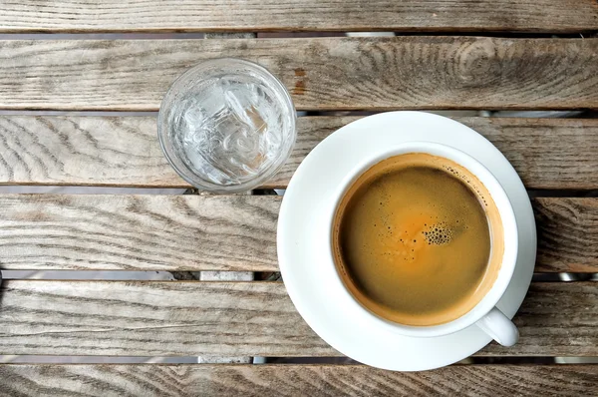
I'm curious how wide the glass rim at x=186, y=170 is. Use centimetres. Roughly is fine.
8

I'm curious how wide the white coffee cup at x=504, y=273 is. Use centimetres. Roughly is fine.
10

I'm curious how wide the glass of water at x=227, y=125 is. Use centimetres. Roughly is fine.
8

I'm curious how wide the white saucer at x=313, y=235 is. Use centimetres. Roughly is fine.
14

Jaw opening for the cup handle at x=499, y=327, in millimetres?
12

